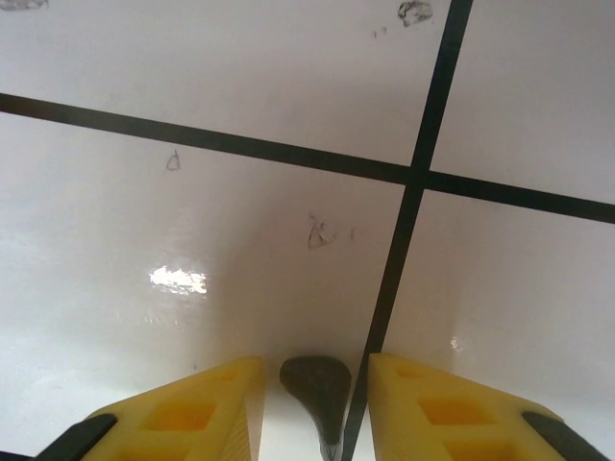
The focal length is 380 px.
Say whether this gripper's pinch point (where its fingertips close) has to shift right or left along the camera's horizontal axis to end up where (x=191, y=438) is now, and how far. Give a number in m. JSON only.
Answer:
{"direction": "left", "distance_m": 0.020}

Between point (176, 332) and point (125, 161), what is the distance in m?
0.043

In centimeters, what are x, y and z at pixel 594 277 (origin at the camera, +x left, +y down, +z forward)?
(-6.3, 0.9, 8.2)

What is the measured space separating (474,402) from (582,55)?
0.068 metres

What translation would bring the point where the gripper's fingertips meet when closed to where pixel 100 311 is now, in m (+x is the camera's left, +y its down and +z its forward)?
(0.054, -0.015, 0.001)

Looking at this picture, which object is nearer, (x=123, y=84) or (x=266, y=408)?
(x=123, y=84)

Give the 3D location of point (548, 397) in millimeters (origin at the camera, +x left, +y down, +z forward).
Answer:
(-59, 40, 92)

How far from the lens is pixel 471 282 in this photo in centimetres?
8.5

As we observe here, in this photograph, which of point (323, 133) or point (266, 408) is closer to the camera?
point (323, 133)

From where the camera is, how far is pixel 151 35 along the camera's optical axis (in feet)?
0.245

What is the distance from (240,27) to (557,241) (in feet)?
0.259

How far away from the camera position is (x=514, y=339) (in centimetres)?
8.8

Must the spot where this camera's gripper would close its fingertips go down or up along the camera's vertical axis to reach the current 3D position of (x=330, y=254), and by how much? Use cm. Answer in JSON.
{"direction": "up", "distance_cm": 3.0}

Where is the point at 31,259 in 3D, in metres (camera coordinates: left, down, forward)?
(0.067, 0.006, 0.091)

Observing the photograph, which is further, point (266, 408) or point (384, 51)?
point (266, 408)

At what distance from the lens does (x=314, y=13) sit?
0.072 m

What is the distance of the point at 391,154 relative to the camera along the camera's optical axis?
78 mm

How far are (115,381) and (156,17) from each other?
0.088m

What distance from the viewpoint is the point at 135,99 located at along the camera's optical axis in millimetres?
79

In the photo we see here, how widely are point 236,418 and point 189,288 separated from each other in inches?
1.38

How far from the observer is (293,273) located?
0.087 meters

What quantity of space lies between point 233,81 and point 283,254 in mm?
38

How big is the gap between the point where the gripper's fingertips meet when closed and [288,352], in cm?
0.8

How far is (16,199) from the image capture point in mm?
87

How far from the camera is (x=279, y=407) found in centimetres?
9.8
